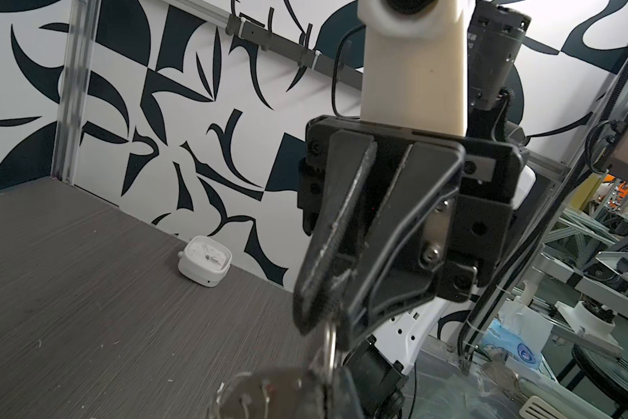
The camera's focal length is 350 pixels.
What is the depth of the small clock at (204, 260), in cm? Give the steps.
Actual size ~ 9.2 cm
Edge pixels: (184, 249), (225, 273)
Apparent size = sqrt((225 - 184)**2 + (273 - 249)**2) = 48 px
Depth = focal length * actual size / apparent size = 350 * 9.2 / 48 = 67.1 cm
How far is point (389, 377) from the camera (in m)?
0.455
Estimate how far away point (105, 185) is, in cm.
84.8
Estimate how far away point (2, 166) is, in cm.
70.3
